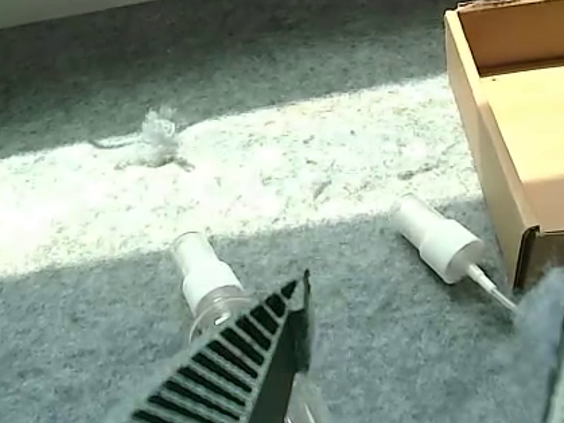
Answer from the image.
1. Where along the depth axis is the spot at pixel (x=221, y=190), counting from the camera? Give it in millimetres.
The spot at pixel (x=221, y=190) sits 316 millimetres from the camera.
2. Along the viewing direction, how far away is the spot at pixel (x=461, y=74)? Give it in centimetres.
Measured from the camera, the spot at pixel (x=461, y=74) is 29.3 centimetres away.
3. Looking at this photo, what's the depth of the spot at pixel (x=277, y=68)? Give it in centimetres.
Along the camera's viewing axis, the spot at pixel (x=277, y=68) is 37.5 centimetres out.
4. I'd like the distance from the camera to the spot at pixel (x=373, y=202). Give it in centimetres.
Looking through the camera, the spot at pixel (x=373, y=202) is about 29.2 centimetres away.
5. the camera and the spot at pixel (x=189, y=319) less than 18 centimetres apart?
no
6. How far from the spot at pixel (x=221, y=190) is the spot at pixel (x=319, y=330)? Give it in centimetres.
The 3D distance between the spot at pixel (x=319, y=330) and the spot at pixel (x=221, y=190) comes to 9.9 centimetres.
